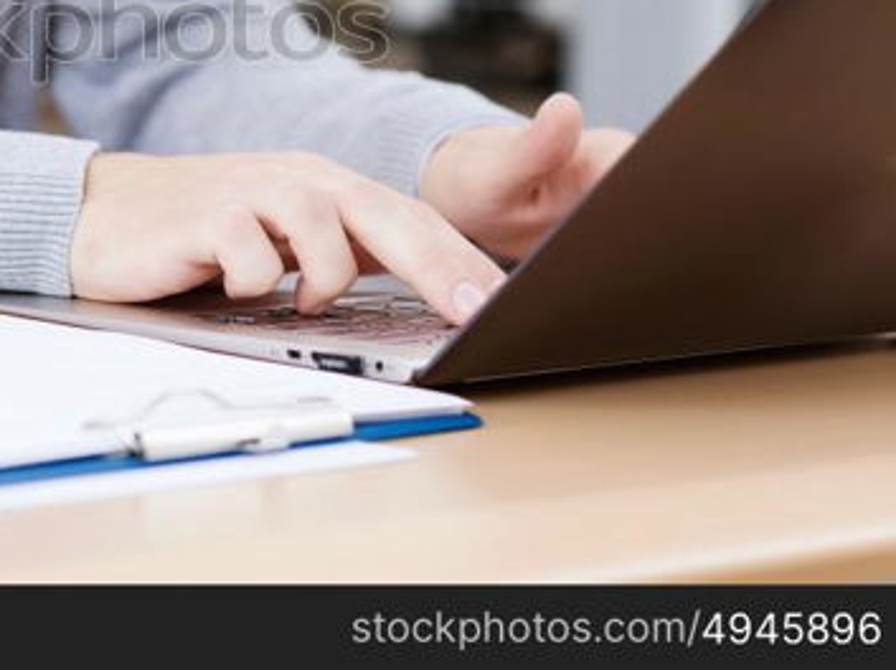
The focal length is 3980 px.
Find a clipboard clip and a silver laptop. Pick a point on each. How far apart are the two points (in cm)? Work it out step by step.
Clipboard clip: pixel (224, 425), depth ~ 121.0 cm
Silver laptop: pixel (267, 328), depth ~ 140.6 cm
Difference in the image plane ~ 3.0 cm
Depth difference = 140.6 - 121.0 = 19.6 cm
Total distance = sqrt(difference in the image plane**2 + depth difference**2) = sqrt(3.0**2 + 19.6**2) = 19.8 cm
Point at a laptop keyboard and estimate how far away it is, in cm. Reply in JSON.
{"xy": [349, 321], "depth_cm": 144.2}
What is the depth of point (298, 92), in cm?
185.6
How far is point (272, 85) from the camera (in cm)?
187.8
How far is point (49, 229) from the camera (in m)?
1.46
